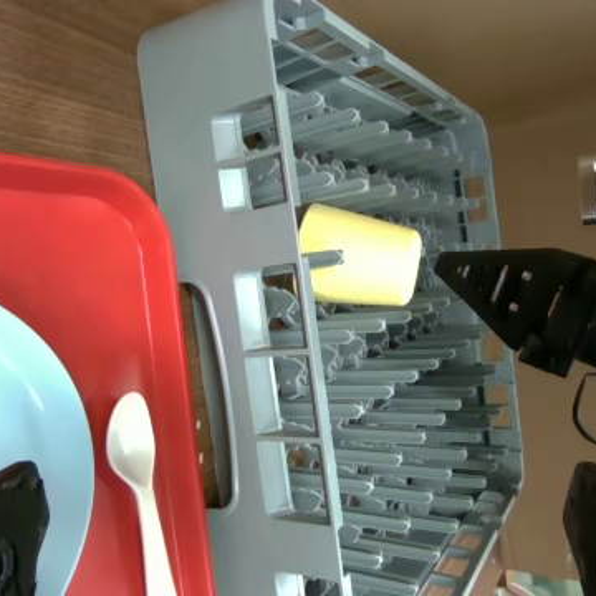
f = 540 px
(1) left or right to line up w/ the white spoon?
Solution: To grasp the white spoon, the jaws have to slide left.
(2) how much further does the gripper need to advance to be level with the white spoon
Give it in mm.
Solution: Along the tool axis, the white spoon sits beyond the tool tip by 166 millimetres.
